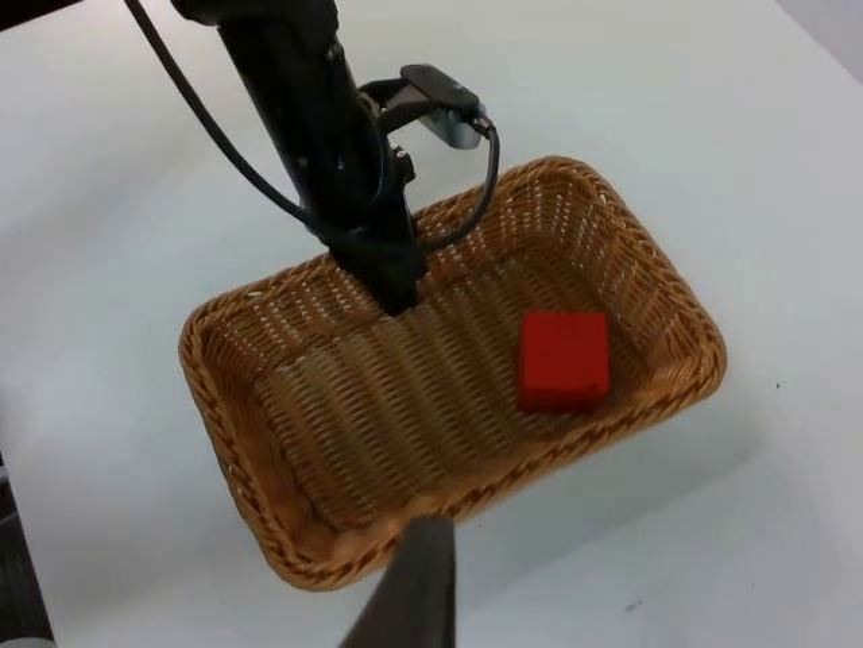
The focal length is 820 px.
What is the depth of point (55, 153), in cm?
65.3
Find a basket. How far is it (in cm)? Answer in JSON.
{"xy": [355, 421], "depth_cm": 53.5}
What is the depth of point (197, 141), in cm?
65.6
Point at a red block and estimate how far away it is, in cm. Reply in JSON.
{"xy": [564, 377], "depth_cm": 48.7}
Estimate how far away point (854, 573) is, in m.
0.496
